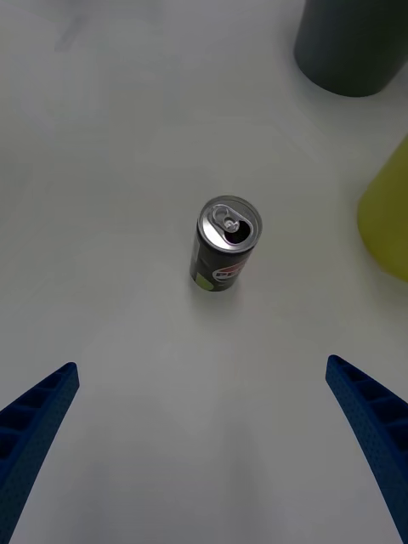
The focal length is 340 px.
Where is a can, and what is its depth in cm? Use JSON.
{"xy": [224, 235], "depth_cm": 26.3}
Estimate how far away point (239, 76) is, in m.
0.467
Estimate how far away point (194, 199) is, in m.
0.384
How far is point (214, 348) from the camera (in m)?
0.325
